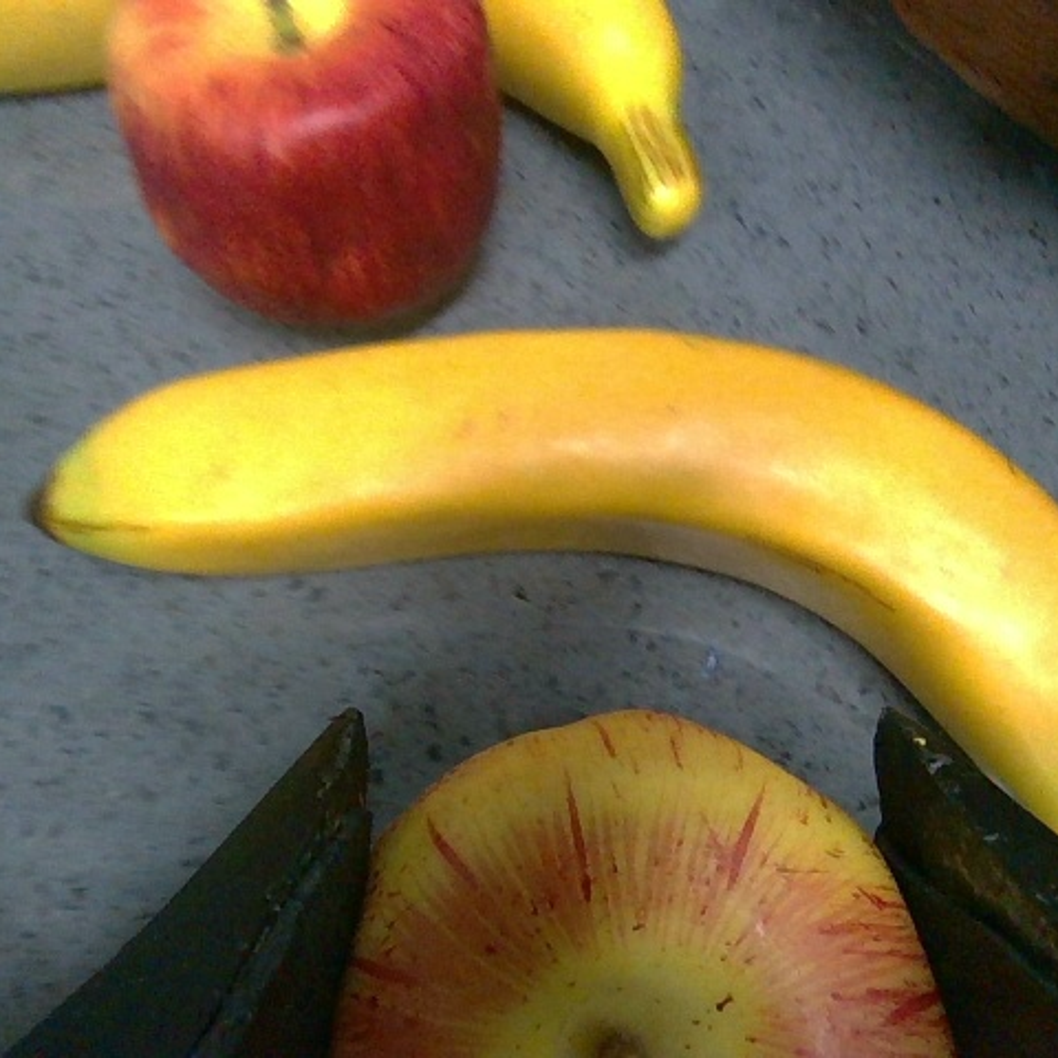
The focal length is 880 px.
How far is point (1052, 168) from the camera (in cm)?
20.5
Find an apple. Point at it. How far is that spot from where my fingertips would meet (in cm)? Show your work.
Where the fingertips would meet: at (601, 727), depth ≈ 10.2 cm
Apple: at (311, 142), depth ≈ 13.1 cm
Ahead = object depth - fingertip depth = 13.1 - 10.2 = 2.9 cm
Right of the fingertips ≈ -4.1 cm
Down from the fingertips ≈ -8.1 cm
Distance = √(ahead² + right² + down²) = √(2.9² + (-4.1)² + (-8.1)²) = 9.5 cm
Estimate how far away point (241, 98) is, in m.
0.131
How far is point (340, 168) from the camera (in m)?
0.135
